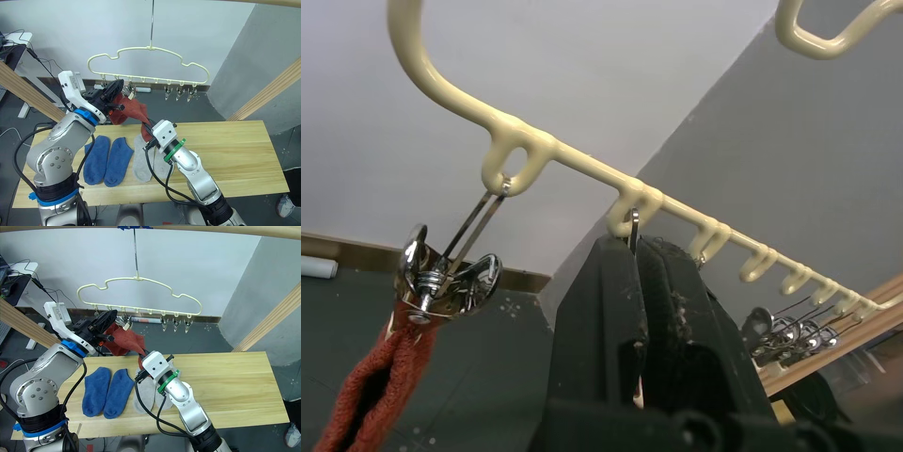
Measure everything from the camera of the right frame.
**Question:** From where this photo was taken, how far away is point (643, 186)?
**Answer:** Around 4.4 in.

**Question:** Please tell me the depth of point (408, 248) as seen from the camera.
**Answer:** Around 6.5 in.

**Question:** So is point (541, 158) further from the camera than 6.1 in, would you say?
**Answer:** No.

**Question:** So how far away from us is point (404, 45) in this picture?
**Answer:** Around 3.2 in.

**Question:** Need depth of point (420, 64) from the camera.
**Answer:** Around 3.2 in.

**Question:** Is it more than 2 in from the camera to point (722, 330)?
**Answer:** Yes.

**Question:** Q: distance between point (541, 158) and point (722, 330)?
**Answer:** Around 2.5 in.

